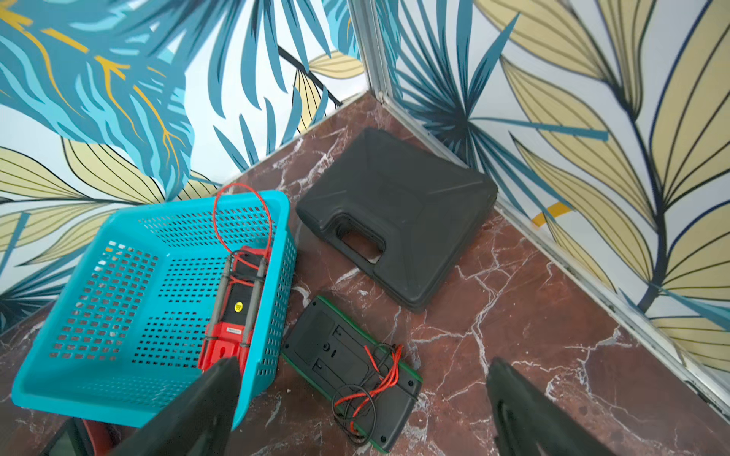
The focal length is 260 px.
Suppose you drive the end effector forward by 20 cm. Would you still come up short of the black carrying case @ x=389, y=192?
yes
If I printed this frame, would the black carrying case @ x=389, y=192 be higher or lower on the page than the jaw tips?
higher
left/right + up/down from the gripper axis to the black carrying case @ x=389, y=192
right: 4.0 cm, then down: 3.6 cm
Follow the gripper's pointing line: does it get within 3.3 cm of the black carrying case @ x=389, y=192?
no
